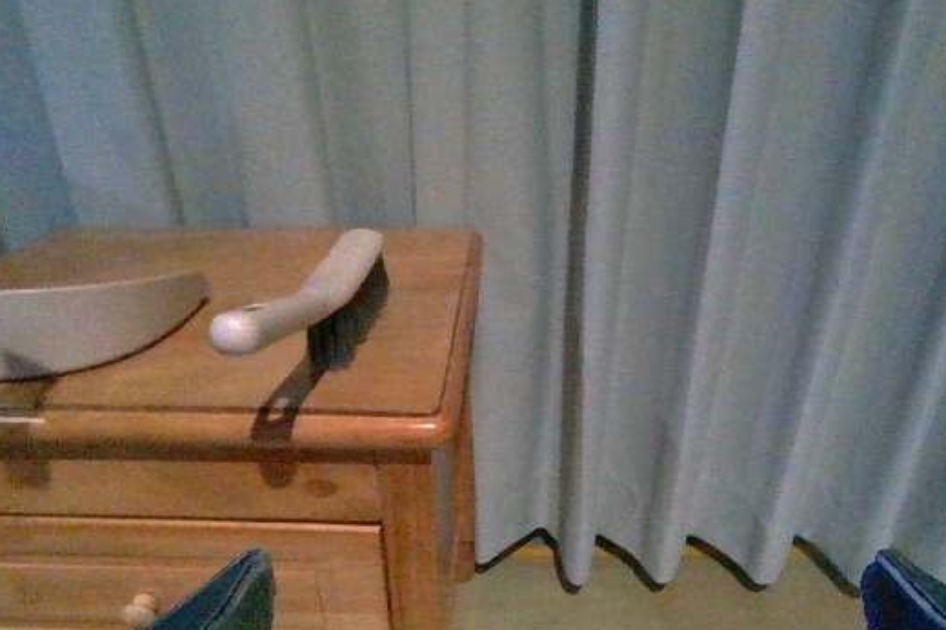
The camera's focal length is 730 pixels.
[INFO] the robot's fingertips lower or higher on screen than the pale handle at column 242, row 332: lower
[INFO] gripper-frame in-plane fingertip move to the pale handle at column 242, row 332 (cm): left: 13.5, down: 7.1
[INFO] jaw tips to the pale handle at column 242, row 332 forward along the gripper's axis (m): 0.248
